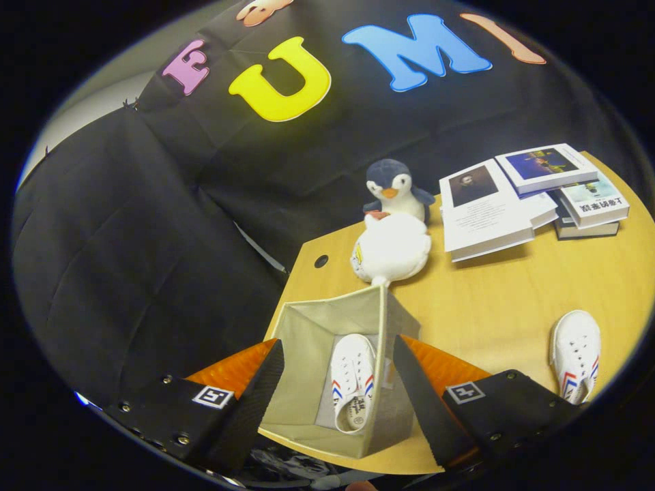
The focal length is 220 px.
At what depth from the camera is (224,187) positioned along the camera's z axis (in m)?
0.87

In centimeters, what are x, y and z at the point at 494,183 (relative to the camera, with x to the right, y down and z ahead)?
(34.3, -15.5, 35.4)

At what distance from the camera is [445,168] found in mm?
587

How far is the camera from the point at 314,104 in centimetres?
55.0

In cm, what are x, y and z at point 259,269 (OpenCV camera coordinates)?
(-32.3, 12.9, 102.3)

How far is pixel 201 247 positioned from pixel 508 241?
0.99 meters

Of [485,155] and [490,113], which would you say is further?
[485,155]

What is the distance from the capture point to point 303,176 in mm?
757

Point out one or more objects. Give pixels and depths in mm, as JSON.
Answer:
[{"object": "open storage box", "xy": [303, 334], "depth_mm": 347}, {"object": "table", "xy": [495, 307], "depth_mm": 278}]

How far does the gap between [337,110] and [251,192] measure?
50.7cm

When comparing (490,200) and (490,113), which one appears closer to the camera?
(490,200)

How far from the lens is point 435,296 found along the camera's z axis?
1.218 feet

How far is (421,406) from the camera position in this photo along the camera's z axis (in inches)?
2.95

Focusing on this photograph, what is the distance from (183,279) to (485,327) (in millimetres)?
951

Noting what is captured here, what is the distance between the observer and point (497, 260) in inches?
12.88

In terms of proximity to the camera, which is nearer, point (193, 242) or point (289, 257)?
point (193, 242)

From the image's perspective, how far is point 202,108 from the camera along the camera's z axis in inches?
23.85

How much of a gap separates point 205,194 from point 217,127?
0.36 meters
